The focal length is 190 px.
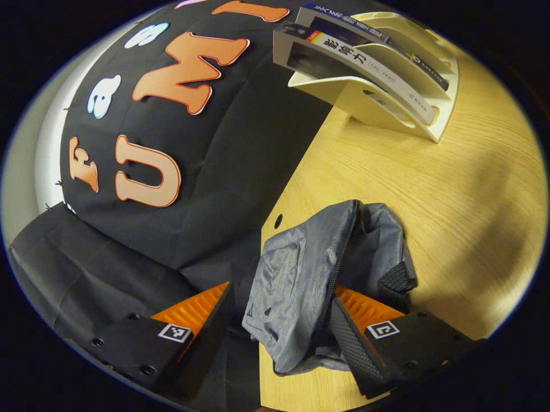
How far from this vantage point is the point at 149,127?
499 mm

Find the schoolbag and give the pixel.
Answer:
(308,274)

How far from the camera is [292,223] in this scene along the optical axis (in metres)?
0.50

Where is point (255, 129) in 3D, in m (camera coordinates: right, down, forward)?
(-0.065, -0.298, 0.575)

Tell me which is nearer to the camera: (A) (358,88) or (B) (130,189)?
(A) (358,88)

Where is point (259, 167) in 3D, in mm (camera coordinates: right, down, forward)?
(-56, -162, 660)

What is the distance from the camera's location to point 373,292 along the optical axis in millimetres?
145

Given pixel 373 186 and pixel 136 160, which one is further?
pixel 136 160

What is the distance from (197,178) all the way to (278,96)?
0.45m

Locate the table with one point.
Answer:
(451, 189)

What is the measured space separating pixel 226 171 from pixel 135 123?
443 millimetres

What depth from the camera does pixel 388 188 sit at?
0.747 ft

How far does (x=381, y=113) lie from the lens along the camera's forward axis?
0.658 ft

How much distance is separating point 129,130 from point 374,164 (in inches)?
31.72

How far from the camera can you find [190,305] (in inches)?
3.67

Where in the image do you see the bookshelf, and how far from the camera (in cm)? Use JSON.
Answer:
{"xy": [395, 103], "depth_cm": 14.1}

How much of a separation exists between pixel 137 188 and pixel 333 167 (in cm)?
78.0

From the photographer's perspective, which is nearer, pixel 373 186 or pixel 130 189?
pixel 373 186

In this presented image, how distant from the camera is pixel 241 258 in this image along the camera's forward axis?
0.93 meters

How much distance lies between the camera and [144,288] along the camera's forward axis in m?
0.69
